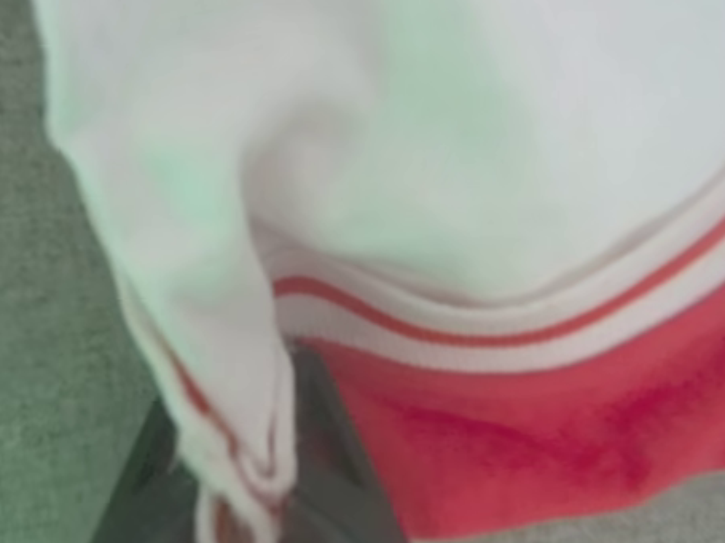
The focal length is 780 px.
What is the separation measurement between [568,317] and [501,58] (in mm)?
40

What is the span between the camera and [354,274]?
0.339 feet

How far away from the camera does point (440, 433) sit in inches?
4.66

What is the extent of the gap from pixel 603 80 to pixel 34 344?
0.082m

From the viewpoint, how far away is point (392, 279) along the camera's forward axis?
0.106 metres

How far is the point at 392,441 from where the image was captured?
113 mm

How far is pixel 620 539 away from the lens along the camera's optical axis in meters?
0.145

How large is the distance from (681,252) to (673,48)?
3.0 cm

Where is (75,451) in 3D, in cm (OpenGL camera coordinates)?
(-3.8, -2.4, -10.1)

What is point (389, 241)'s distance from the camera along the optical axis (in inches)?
4.05

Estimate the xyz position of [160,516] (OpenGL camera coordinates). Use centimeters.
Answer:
(-1.9, -2.3, -7.1)

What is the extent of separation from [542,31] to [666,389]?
0.061 metres

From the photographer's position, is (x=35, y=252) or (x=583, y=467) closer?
(x=35, y=252)

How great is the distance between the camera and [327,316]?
0.341 feet

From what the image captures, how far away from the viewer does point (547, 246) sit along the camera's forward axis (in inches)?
4.42

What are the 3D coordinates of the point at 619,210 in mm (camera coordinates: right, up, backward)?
(36, 9, -115)

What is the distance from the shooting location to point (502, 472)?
12.3 centimetres

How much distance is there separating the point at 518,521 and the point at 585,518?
0.019 m
